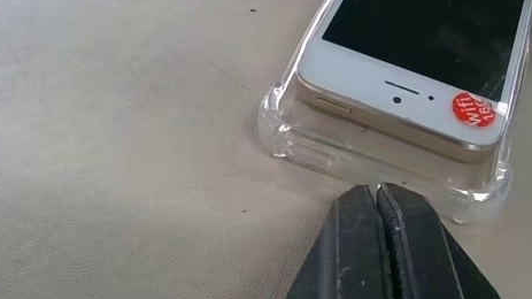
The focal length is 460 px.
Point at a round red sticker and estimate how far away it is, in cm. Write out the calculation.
Position in the image: (475, 112)
Endpoints: (453, 102), (493, 120)
Apparent size = √((493 - 453)² + (120 - 102)²) = 44 px
True size ≈ 1.1 cm
Distance from the camera = focal length × true size / apparent size = 460 × 1.1 / 44 = 11.5 cm
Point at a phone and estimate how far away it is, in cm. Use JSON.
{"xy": [416, 50], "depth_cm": 12.1}
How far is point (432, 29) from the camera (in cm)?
12.6
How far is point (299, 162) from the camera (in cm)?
11.2
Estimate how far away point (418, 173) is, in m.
0.110
